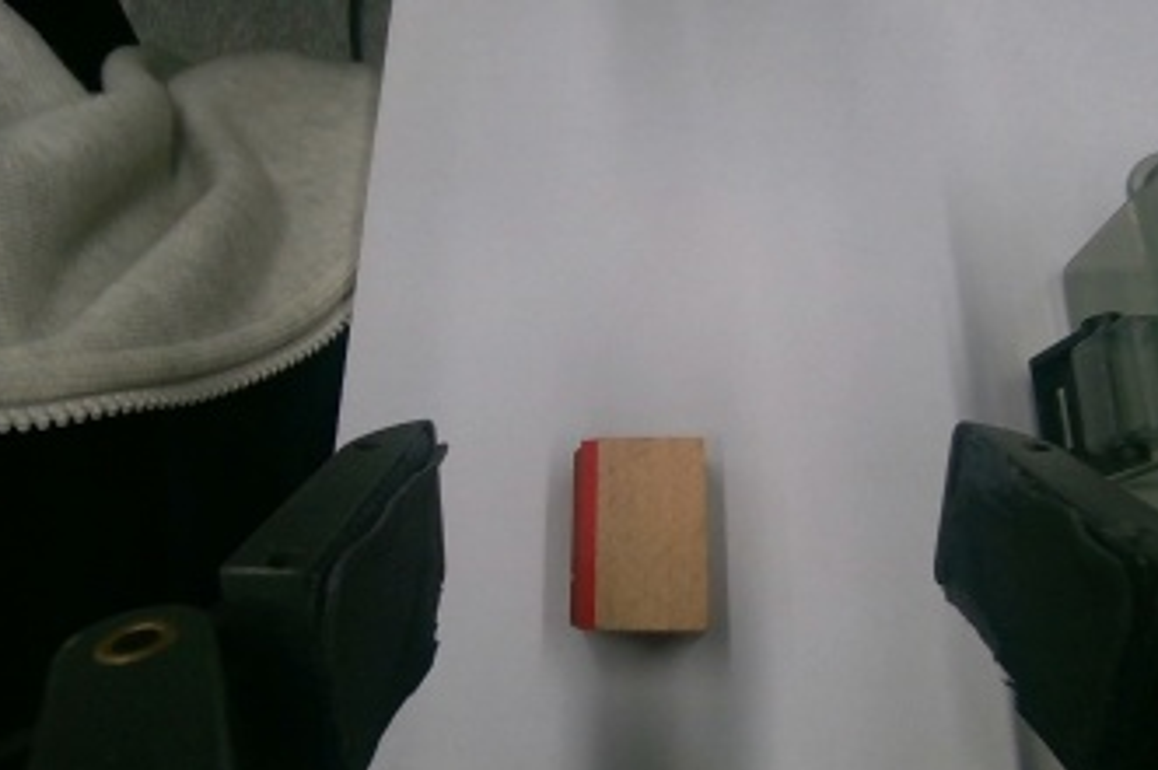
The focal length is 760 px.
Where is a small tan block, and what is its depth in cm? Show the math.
Position in the image: (641, 533)
Opposite edges: (640, 439), (640, 631)
Span in the image = 631 − 439 = 192 px
Physical span ≈ 3.5 cm
Depth = focal length × physical span ÷ span in the image = 760 × 3.5 ÷ 192 = 13.9 cm
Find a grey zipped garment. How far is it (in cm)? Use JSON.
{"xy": [99, 211], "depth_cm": 19.2}
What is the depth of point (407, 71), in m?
0.191
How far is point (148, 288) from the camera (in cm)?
18.1
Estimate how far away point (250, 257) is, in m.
0.221
